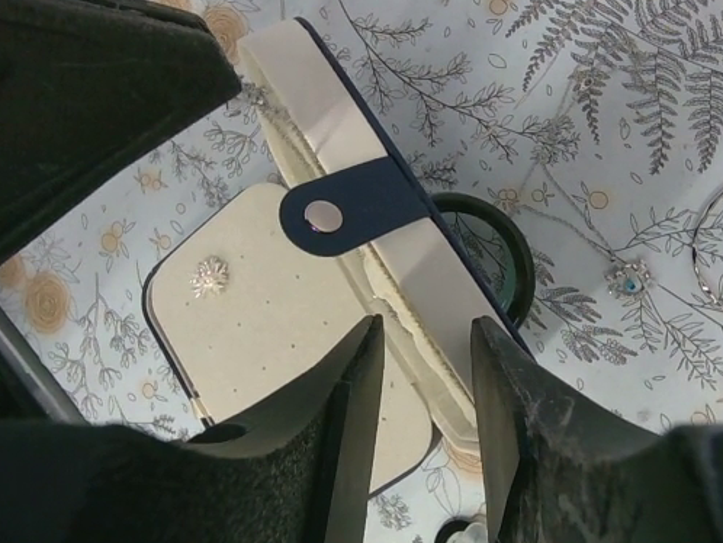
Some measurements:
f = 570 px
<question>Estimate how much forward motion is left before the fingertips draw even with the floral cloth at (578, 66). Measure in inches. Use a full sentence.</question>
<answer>To be level with the floral cloth at (578, 66), the gripper must still advance 6.2 in.</answer>
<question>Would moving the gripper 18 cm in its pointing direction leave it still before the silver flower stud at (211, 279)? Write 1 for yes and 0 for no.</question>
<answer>0</answer>
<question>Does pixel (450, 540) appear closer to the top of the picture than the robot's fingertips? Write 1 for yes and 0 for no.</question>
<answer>0.</answer>
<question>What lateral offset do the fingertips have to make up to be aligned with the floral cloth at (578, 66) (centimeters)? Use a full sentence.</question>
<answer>Lining my fingers up with the floral cloth at (578, 66) takes a sideways move of 6.9 cm right.</answer>
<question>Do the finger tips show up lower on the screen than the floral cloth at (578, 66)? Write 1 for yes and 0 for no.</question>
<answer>1.</answer>
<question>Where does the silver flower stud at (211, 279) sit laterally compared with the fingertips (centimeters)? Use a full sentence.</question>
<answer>The lateral move that lines the hand up with the silver flower stud at (211, 279) is 10.9 cm left.</answer>
